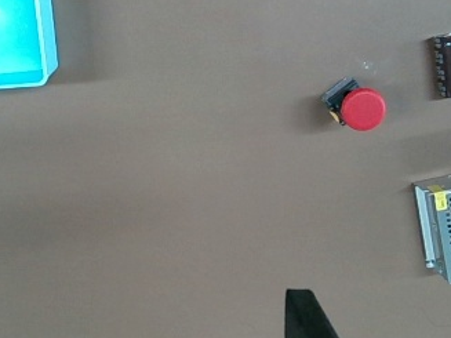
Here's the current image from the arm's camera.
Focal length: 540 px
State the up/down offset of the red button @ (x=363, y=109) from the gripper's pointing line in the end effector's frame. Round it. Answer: Around 1 in up, I think.
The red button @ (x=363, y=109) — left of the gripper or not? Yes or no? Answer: no
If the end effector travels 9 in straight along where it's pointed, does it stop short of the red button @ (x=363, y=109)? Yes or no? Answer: yes
